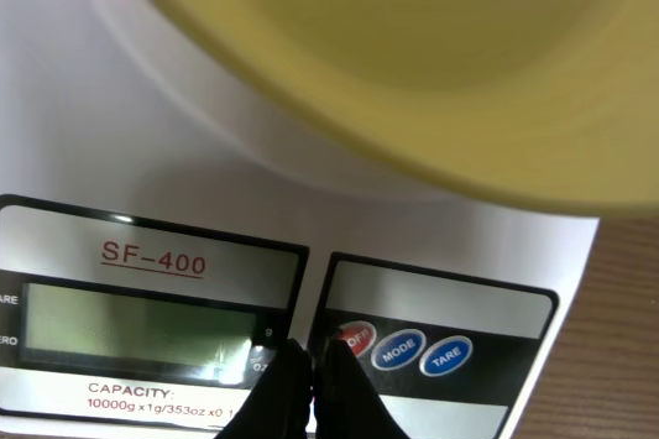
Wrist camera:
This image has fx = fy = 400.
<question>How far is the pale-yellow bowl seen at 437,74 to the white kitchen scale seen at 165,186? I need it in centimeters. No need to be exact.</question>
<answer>6</answer>
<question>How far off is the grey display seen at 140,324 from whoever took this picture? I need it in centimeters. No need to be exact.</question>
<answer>9</answer>
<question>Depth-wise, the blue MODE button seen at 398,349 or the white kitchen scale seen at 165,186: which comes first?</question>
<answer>white kitchen scale</answer>
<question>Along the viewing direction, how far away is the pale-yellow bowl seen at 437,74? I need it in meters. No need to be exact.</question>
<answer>0.09</answer>
